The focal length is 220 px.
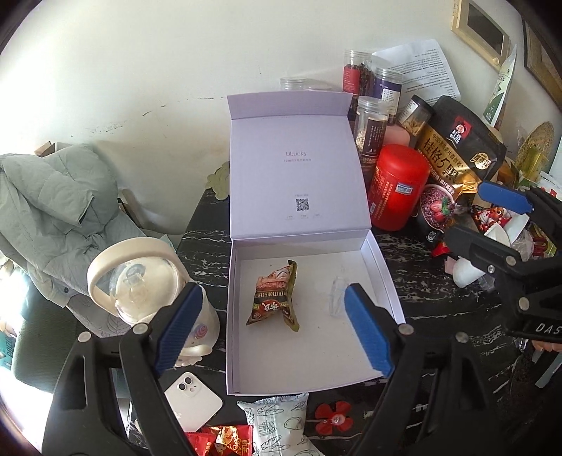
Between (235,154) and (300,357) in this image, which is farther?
(235,154)

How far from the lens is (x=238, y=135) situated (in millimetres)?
361

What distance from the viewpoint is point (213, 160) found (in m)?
0.60

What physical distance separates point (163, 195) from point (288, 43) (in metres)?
0.64

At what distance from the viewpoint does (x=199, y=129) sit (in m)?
0.52

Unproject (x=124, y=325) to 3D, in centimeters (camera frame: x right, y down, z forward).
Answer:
(-48.7, 32.6, 51.8)

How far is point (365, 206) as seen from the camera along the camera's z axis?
0.34m

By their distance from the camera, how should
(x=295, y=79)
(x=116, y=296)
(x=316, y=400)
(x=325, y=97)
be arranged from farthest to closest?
(x=295, y=79) > (x=325, y=97) > (x=316, y=400) > (x=116, y=296)

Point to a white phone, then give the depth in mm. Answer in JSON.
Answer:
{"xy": [193, 400], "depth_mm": 201}

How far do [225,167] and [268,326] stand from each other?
1.438ft

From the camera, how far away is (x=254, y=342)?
0.878 feet

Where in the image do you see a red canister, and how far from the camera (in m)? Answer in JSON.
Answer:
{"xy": [397, 186], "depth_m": 0.320}

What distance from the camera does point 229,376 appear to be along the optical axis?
0.20m

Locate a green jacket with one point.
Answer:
(60, 200)

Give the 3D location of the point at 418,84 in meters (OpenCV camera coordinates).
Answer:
(0.325, -0.317, 0.327)

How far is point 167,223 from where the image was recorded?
2.733ft

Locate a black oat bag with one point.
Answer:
[457,147]

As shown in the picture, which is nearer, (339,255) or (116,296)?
(116,296)

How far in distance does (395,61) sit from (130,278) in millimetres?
582

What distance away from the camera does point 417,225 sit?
0.38 m

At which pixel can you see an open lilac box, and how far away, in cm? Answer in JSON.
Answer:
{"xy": [383, 266], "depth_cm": 28.8}

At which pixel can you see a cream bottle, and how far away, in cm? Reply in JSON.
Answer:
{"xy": [141, 284], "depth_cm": 15.5}

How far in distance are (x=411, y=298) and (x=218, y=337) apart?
0.32 metres
